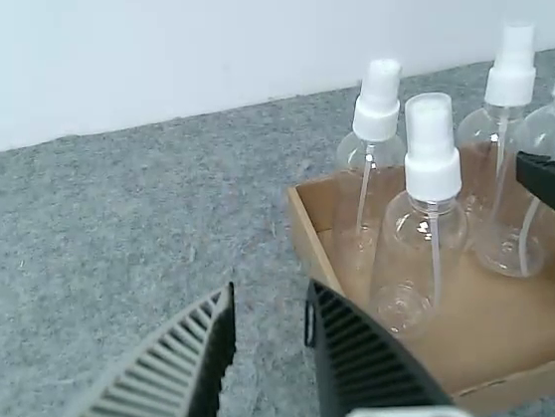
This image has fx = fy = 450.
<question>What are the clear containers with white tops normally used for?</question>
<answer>They are normally used for holding liquid and dispensing it as a spray.</answer>
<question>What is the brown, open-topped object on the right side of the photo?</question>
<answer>It is an open box that appears to be made of cardboard.</answer>
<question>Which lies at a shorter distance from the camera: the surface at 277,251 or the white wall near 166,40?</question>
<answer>The surface at 277,251</answer>
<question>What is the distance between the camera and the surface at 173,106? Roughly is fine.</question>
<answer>About 54 cm</answer>
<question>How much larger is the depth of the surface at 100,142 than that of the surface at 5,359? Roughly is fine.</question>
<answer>About 17 cm</answer>
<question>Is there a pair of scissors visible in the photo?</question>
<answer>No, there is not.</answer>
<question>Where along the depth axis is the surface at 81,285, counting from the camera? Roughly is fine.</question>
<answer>About 38 cm</answer>
